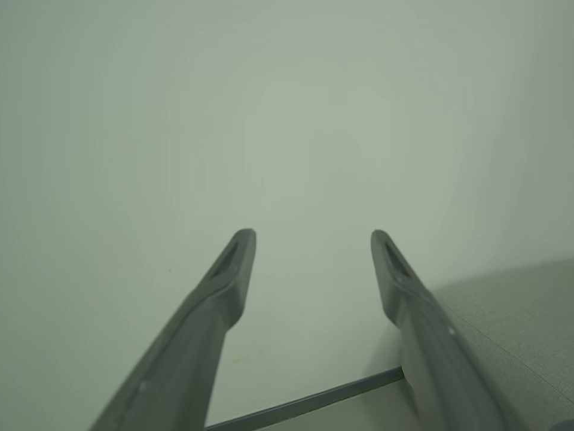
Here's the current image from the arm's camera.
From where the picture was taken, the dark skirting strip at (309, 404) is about 66.5 cm away.
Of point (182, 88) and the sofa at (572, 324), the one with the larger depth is the sofa at (572, 324).
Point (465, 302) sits 56.8 cm from the camera.
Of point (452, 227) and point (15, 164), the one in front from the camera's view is point (15, 164).
